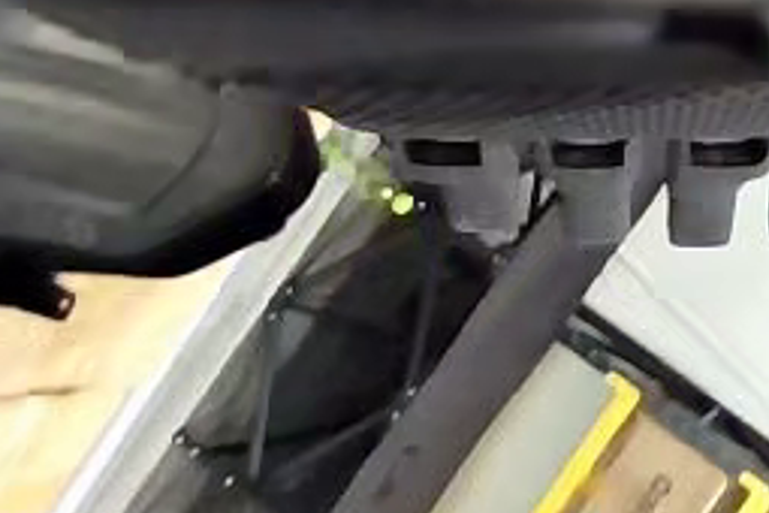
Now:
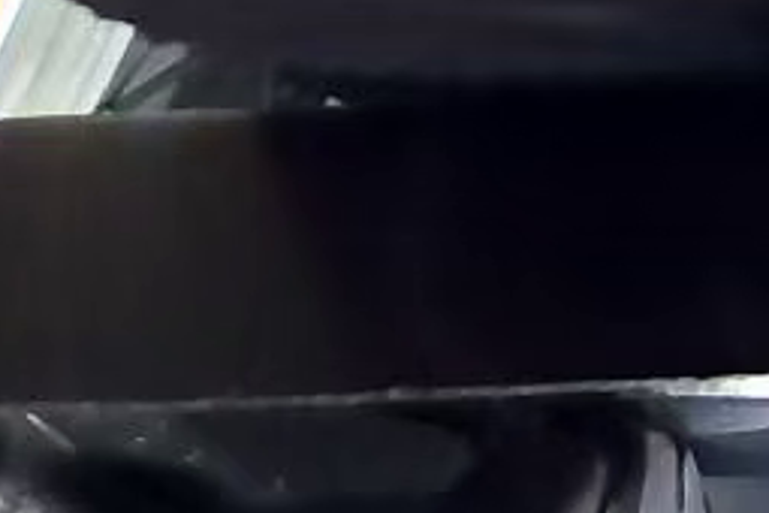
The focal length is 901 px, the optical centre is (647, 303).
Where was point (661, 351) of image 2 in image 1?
moved
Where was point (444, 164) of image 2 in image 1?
out of view
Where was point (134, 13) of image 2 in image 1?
on the gripper
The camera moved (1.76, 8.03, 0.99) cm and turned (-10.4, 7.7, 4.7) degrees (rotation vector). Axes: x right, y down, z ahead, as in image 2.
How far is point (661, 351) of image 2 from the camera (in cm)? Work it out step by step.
Match in image 1: it moved, so can't triangulate
Depth ~ 7.4 cm
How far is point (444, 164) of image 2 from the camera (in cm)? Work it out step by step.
Match in image 1: out of view, so can't triangulate
Depth ~ 8.0 cm
